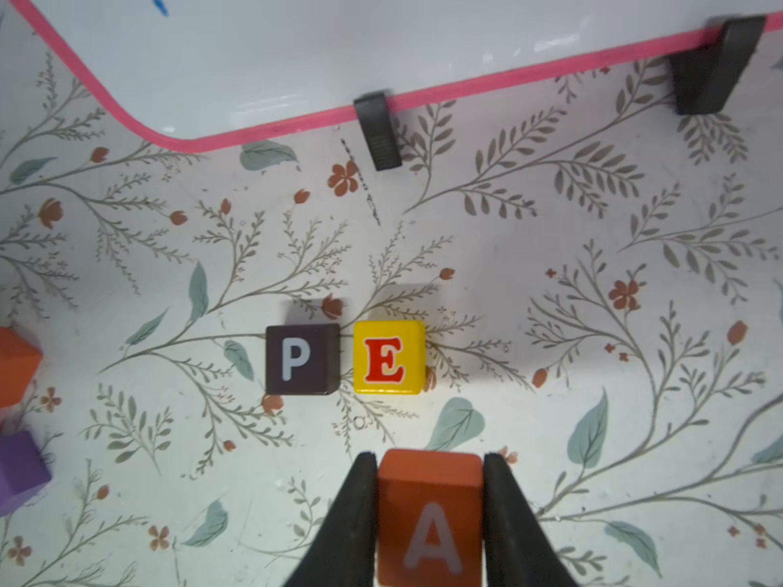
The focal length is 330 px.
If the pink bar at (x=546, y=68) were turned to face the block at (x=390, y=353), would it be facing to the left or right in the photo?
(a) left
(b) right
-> a
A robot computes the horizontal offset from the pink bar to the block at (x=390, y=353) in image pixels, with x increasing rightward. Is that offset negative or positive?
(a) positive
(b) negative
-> b
